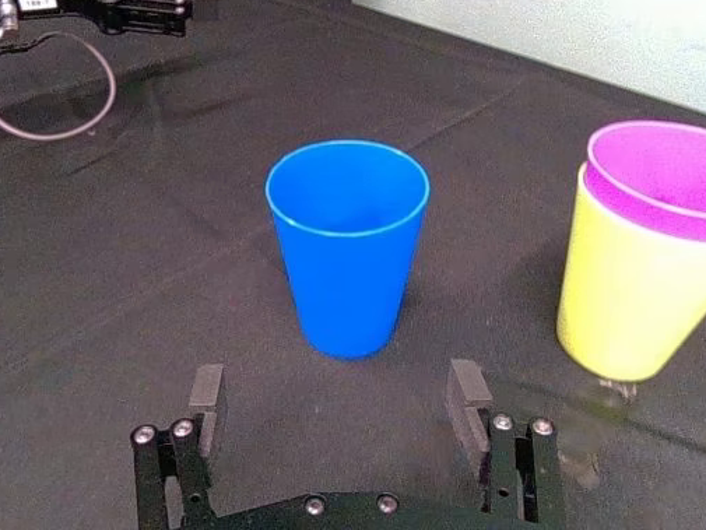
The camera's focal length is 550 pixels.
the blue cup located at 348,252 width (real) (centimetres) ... 6
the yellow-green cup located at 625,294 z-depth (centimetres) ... 20
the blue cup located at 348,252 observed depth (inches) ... 8
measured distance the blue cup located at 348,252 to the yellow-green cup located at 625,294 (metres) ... 0.10
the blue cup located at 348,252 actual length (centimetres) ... 9
